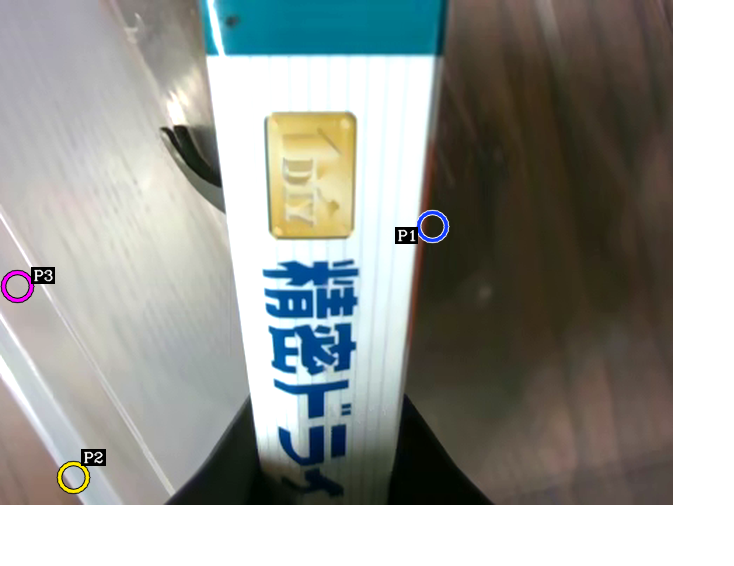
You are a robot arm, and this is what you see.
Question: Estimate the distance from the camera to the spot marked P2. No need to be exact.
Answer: roughly 228 mm

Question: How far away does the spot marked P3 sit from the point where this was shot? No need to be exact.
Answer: roughly 205 mm

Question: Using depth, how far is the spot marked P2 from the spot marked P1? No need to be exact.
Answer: roughly 220 mm

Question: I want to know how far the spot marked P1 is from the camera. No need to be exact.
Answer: roughly 171 mm

